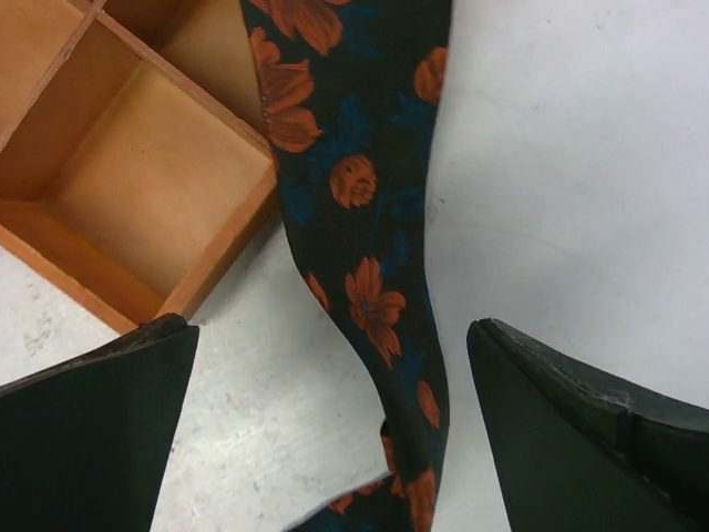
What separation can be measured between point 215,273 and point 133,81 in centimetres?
9.7

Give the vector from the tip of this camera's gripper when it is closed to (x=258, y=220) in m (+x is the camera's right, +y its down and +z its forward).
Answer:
(-0.032, -0.037, 0.048)

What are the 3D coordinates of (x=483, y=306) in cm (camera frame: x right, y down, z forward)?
(6.1, 1.9, 23.1)

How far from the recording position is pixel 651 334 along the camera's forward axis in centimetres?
23.7

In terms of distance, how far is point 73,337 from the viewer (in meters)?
0.221

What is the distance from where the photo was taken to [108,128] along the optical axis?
21.1 cm

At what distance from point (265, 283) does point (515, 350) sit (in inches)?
5.40

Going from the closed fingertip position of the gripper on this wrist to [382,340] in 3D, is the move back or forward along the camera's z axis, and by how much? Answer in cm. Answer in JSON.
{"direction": "forward", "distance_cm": 4.1}

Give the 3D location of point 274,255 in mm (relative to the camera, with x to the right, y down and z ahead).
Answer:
(-38, -5, 223)

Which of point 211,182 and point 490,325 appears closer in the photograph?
point 490,325

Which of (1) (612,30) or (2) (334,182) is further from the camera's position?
(1) (612,30)

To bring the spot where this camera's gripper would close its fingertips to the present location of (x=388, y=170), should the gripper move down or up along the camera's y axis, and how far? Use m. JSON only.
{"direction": "up", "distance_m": 0.057}

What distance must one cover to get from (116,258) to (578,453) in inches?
7.95

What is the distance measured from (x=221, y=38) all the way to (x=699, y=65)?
221mm

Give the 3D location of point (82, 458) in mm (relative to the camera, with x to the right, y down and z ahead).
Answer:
(-48, 34, 83)

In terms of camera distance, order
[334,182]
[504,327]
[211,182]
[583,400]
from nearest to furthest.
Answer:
1. [583,400]
2. [504,327]
3. [334,182]
4. [211,182]

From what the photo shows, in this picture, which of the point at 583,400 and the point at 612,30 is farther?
the point at 612,30

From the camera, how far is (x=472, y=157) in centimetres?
22.5

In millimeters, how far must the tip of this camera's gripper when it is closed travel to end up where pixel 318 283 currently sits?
30

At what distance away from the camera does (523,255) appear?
230 mm

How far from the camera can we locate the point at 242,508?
0.233m

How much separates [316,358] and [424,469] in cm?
7.4

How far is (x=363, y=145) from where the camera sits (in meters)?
0.185

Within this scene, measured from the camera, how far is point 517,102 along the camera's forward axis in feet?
0.734

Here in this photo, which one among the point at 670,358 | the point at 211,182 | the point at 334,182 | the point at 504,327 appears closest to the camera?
the point at 504,327

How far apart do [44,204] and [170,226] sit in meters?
0.055

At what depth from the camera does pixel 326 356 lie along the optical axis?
9.01 inches
